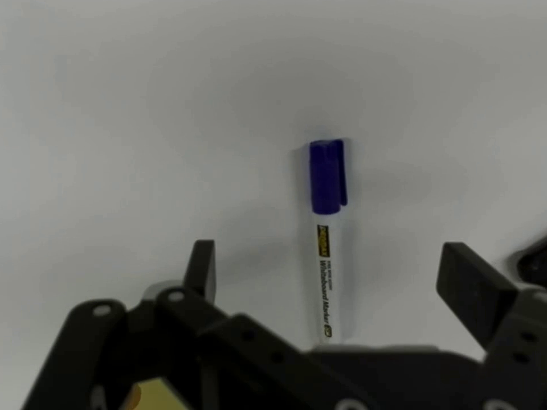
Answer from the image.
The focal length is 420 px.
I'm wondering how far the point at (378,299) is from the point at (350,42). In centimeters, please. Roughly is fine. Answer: 15 centimeters
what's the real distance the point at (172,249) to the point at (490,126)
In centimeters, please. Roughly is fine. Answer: 19 centimeters
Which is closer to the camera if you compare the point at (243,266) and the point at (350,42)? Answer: the point at (350,42)
